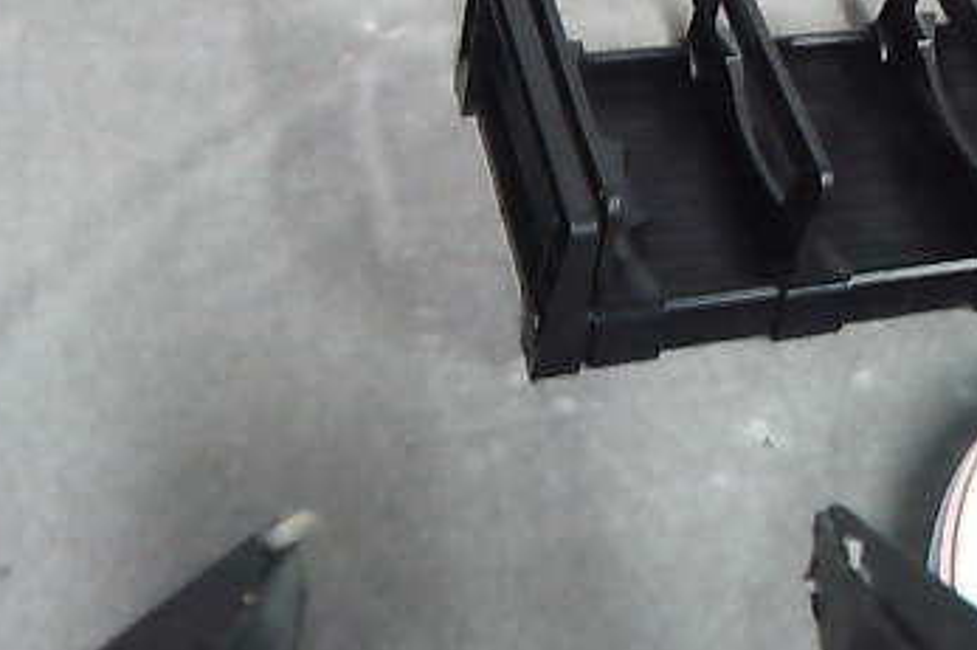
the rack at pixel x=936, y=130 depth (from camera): 45cm
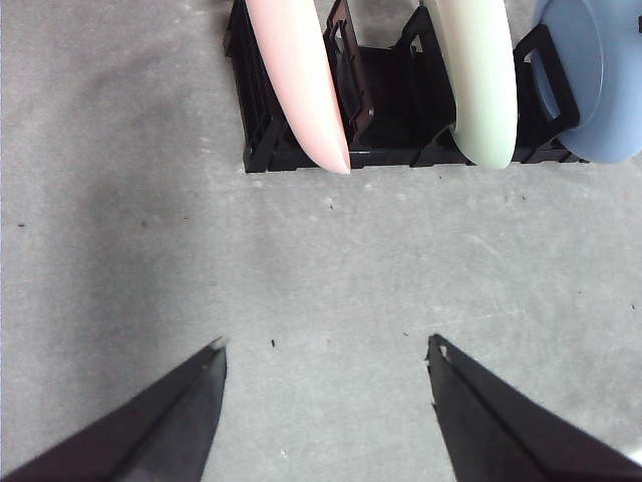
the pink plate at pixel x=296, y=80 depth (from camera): 25cm
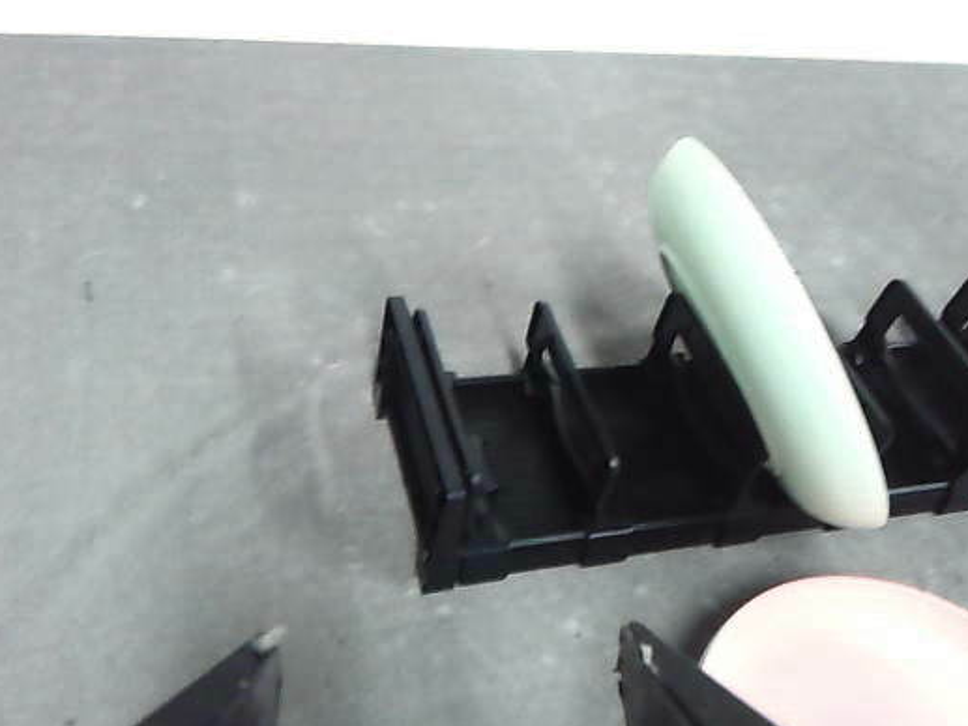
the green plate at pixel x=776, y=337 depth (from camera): 32cm
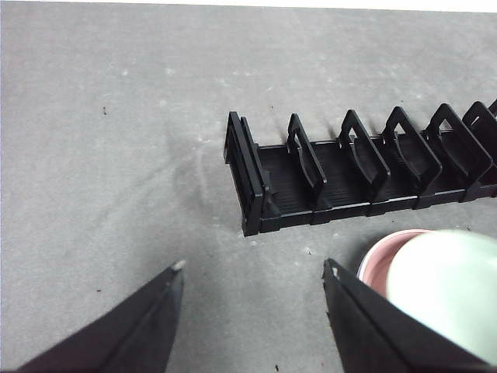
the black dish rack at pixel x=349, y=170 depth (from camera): 46cm
